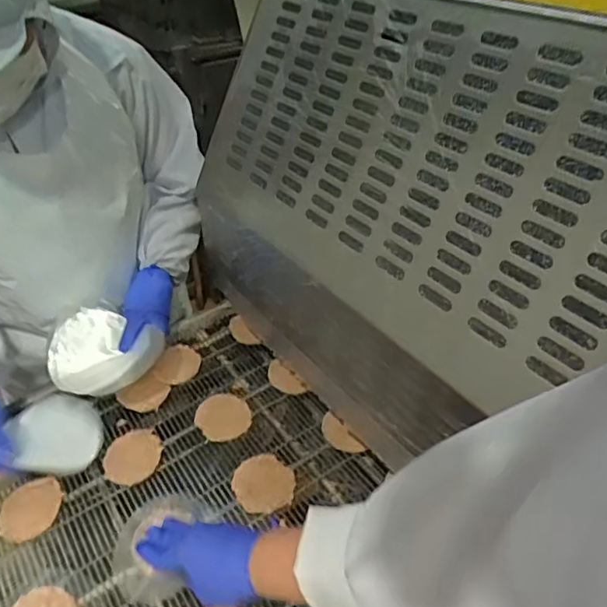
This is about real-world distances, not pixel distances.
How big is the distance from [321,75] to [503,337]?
0.357m

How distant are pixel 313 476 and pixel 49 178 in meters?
0.491

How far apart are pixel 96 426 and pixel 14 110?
39.6cm

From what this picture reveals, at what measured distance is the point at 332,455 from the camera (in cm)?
71.7

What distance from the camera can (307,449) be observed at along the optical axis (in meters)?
0.721

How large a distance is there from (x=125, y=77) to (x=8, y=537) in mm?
590

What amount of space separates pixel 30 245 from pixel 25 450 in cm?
26.1

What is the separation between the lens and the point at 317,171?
0.646 metres

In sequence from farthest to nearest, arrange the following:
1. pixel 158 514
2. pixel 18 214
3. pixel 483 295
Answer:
pixel 18 214
pixel 158 514
pixel 483 295

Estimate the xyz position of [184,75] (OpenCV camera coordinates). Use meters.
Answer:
(-0.435, -0.832, 2.142)

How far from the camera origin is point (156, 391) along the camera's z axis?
80.5 cm

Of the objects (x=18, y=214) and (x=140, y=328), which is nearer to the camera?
(x=18, y=214)

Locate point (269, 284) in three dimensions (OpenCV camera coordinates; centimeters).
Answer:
(-4.2, -2.4, 73.7)

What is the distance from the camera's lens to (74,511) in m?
0.687

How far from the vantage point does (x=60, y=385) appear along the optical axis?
814 mm

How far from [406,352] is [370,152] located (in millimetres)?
205

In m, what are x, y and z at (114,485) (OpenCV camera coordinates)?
(-0.229, 0.220, 0.708)

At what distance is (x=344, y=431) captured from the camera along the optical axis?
0.726 metres

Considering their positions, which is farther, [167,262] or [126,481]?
[167,262]

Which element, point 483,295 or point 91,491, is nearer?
point 483,295

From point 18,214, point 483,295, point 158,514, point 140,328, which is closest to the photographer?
point 483,295

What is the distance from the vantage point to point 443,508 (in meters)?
0.398

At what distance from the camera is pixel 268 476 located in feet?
2.272
